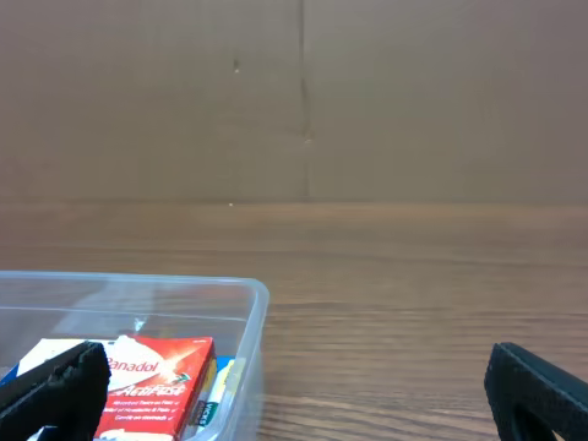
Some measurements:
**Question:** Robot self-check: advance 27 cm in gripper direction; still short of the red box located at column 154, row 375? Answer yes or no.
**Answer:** No

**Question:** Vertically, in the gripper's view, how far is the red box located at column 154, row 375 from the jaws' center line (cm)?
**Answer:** down 12.0

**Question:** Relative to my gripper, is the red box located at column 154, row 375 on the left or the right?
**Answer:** left

